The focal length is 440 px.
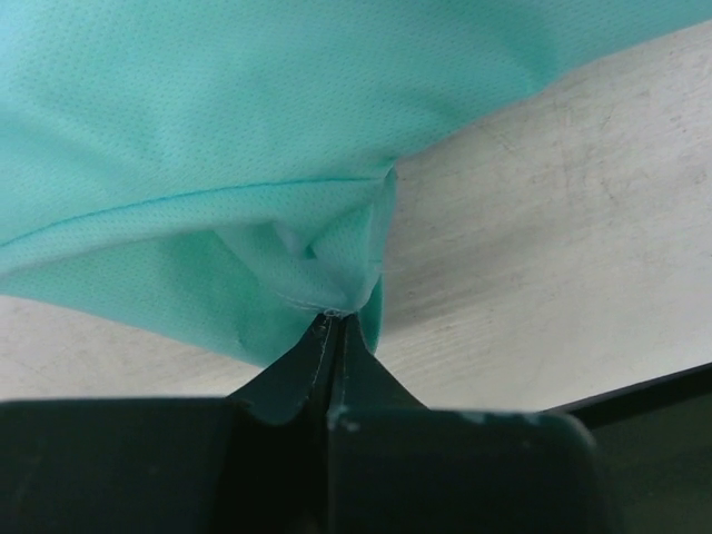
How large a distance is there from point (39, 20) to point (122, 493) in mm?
110

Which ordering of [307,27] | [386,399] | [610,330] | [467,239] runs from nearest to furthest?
[386,399], [307,27], [467,239], [610,330]

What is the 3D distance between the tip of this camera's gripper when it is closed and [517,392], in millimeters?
86

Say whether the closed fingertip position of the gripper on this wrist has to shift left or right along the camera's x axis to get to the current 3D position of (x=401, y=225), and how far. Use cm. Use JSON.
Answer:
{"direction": "right", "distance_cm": 2.0}

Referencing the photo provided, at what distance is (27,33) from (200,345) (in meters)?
0.09

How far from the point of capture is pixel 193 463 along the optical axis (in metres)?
0.03

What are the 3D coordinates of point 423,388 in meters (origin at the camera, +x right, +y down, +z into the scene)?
(0.028, 0.047, 0.174)

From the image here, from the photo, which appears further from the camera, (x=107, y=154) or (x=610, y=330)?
(x=610, y=330)

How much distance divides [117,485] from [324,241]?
0.304 feet

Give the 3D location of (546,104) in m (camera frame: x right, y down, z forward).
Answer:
(0.054, -0.047, 0.122)

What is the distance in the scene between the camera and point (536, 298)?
156mm

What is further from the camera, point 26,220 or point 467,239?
point 467,239

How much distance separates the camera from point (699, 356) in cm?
17.9

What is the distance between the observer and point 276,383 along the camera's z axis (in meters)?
0.09

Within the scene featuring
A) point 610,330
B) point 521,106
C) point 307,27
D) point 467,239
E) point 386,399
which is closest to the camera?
point 386,399

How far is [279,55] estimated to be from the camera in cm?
10.1

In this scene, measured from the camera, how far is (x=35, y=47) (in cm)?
9.6

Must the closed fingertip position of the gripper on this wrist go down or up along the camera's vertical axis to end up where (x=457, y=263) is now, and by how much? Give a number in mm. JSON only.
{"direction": "up", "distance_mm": 20}

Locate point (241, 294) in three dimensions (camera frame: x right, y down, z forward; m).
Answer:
(-0.035, 0.007, 0.139)

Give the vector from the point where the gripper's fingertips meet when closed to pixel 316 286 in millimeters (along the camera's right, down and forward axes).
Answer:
(-6, -13, -22)

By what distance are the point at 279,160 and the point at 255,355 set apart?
0.221 ft

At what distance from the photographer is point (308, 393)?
0.08 m

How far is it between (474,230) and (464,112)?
4.1 cm

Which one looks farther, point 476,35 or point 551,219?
point 551,219

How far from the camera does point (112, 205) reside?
4.47 inches

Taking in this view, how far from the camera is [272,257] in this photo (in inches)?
4.92

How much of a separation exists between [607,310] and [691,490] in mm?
147
